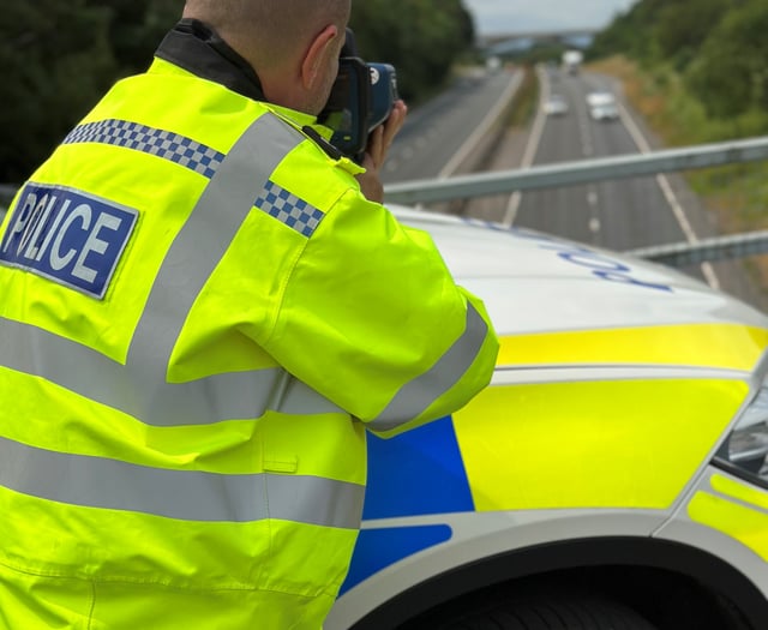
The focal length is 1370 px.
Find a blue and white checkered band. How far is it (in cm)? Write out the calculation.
Location: (150, 143)
Endpoints: (75, 127), (222, 160)
Apparent size = √((222 − 75)² + (160 − 127)²) = 151 px
Physical size ≈ 15.8 cm
Distance from the camera = focal length × physical size / apparent size = 1370 × 15.8 / 151 = 143.4 cm
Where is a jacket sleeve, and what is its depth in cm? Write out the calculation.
Location: (381, 321)
Endpoints: (311, 237), (455, 409)
Apparent size = √((455 − 311)² + (409 − 237)²) = 224 px
Physical size ≈ 23.5 cm
Distance from the camera = focal length × physical size / apparent size = 1370 × 23.5 / 224 = 143.7 cm
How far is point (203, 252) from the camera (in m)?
1.40
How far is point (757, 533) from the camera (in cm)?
179.2
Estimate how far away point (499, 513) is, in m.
1.71
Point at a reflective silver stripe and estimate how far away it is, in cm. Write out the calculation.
Location: (209, 237)
Endpoints: (130, 366), (276, 117)
Apparent size = √((276 − 130)² + (366 − 117)²) = 289 px
Physical size ≈ 29.6 cm
Distance from the camera = focal length × physical size / apparent size = 1370 × 29.6 / 289 = 140.3 cm
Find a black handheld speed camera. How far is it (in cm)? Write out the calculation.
Location: (358, 100)
Endpoints: (347, 156), (351, 30)
Apparent size = √((351 − 347)² + (156 − 30)²) = 126 px
Physical size ≈ 15.7 cm
Distance from the camera = focal length × physical size / apparent size = 1370 × 15.7 / 126 = 170.7 cm
